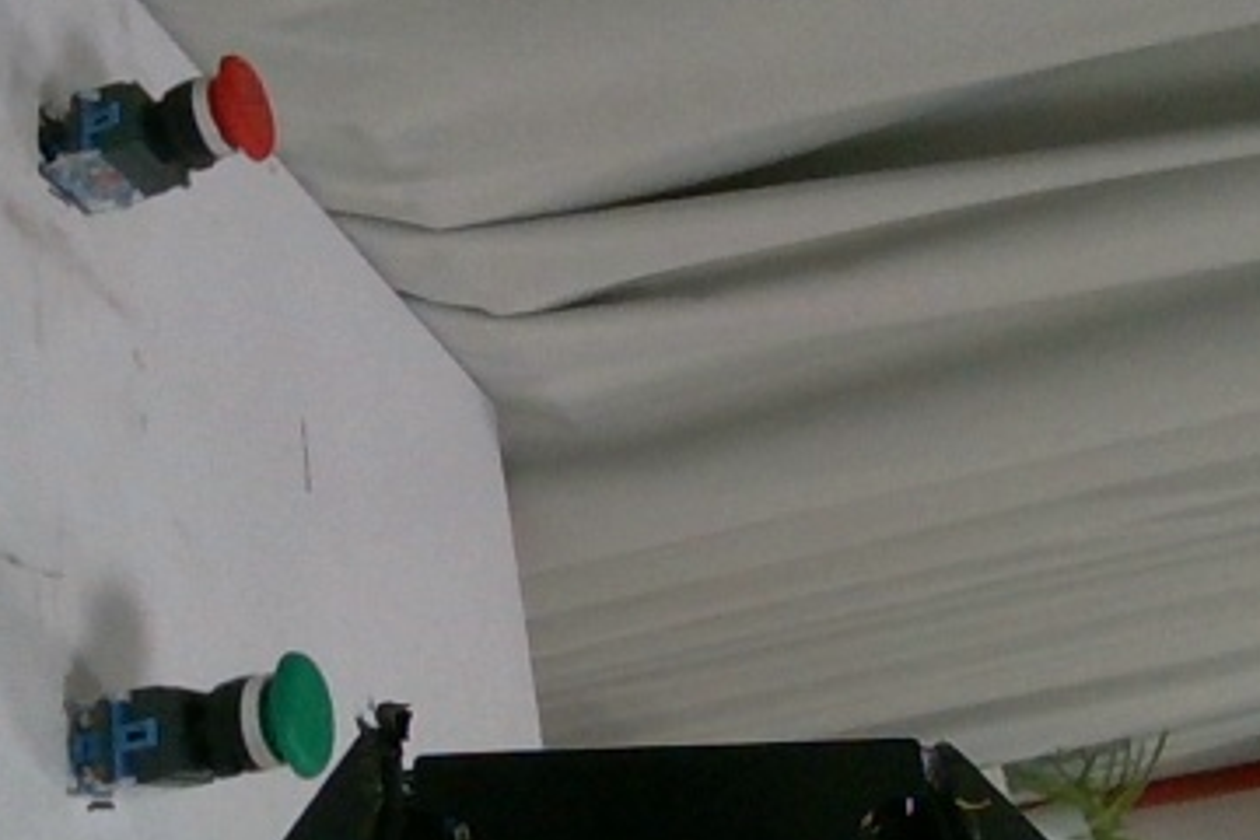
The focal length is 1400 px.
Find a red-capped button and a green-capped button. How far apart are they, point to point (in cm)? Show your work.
Red-capped button: at (239, 99), depth: about 48.0 cm
Green-capped button: at (299, 712), depth: about 42.3 cm
Offset across the image: about 20.2 cm
Depth offset = 48.0 - 42.3 = 5.7 cm
Straight-line distance = sqrt(offset across the image^2 + depth offset^2) = sqrt(20.2^2 + 5.7^2) = 21.0 cm
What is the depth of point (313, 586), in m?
0.640
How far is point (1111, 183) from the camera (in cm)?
79.2
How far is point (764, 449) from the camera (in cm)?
105.9
